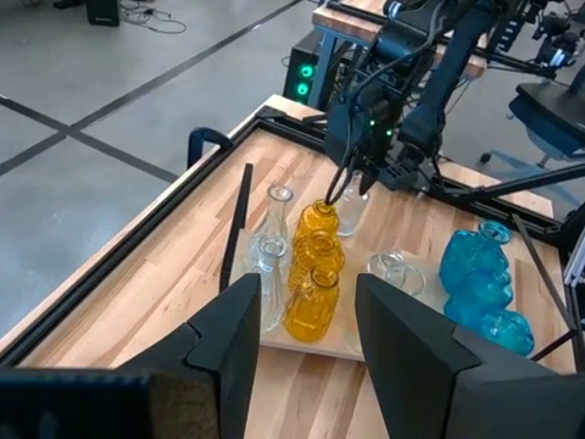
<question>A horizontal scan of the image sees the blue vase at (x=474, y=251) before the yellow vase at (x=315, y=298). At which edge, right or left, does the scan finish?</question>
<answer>left</answer>
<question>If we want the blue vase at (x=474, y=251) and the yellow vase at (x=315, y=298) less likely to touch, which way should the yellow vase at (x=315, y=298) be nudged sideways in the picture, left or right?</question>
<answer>left</answer>
